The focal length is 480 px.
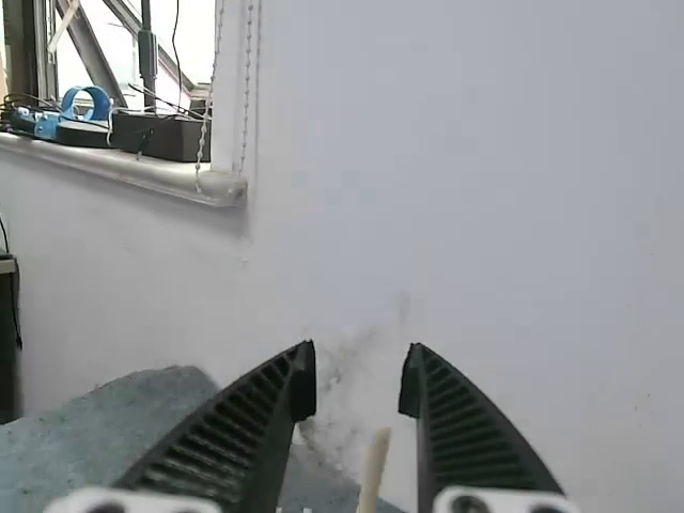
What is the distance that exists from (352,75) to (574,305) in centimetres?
21.3

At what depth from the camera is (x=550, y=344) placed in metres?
0.292

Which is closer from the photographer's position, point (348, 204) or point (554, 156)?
point (554, 156)

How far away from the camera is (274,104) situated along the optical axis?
403 mm

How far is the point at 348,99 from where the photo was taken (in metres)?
0.357

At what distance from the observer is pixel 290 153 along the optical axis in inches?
15.89

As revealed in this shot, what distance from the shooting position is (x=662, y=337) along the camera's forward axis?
25.2cm

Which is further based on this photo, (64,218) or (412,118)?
(64,218)

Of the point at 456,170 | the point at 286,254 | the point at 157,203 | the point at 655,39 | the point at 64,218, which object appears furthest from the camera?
the point at 64,218

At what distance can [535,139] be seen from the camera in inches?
11.11

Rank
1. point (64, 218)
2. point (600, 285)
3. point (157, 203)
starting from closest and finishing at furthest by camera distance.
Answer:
point (600, 285) < point (157, 203) < point (64, 218)

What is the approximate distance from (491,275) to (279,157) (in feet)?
0.662

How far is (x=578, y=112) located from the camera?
266mm

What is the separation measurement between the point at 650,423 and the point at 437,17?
0.865 ft

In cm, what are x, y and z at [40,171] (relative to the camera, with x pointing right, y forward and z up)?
(-44.8, 73.6, 12.0)

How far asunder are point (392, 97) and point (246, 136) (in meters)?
0.153

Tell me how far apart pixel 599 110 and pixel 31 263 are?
2.897ft

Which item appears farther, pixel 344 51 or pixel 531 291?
pixel 344 51

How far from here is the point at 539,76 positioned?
0.901ft

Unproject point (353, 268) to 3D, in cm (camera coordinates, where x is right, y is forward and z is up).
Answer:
(1.3, 38.3, -1.4)

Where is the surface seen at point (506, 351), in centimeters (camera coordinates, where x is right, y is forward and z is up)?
(10.7, 31.0, -6.4)

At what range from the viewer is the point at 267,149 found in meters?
0.418

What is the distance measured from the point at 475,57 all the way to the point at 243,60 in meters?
0.205
